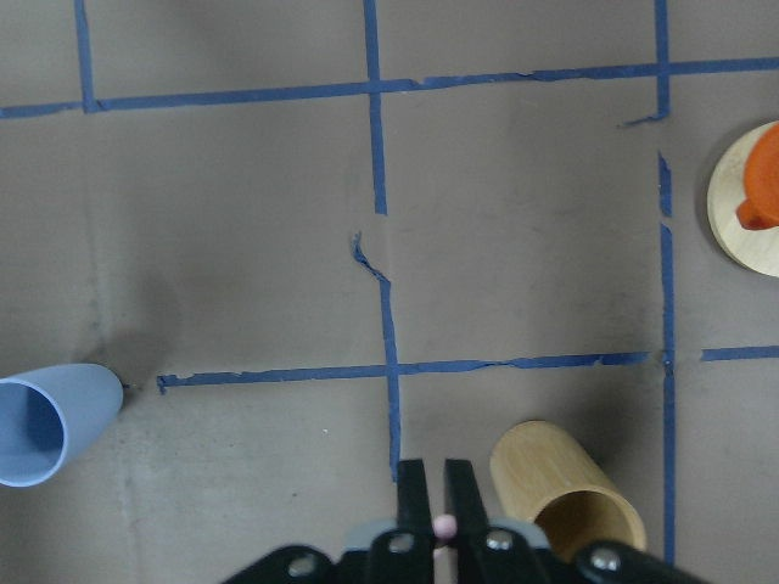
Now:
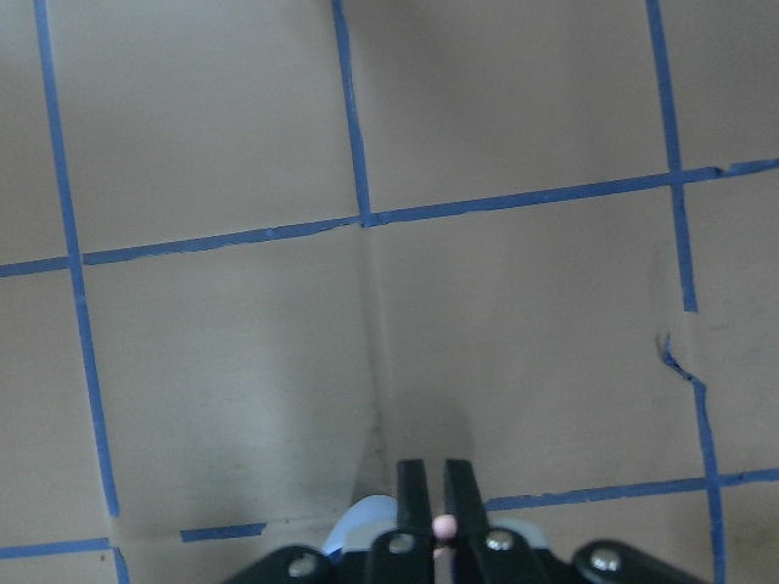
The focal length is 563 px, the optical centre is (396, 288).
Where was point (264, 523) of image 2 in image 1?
out of view
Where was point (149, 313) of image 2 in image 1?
out of view
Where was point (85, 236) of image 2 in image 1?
out of view
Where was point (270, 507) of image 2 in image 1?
out of view
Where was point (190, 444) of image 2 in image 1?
out of view
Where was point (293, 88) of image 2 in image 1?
out of view
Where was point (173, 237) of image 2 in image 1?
out of view
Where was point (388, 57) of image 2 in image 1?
out of view
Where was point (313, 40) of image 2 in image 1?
out of view
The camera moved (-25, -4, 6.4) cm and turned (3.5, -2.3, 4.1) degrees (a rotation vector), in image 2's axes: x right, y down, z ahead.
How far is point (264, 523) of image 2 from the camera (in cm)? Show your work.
Same point in image 1: out of view, so can't triangulate
Depth ≈ 44.2 cm
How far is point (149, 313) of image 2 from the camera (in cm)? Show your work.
Same point in image 1: out of view, so can't triangulate
Depth ≈ 44.0 cm
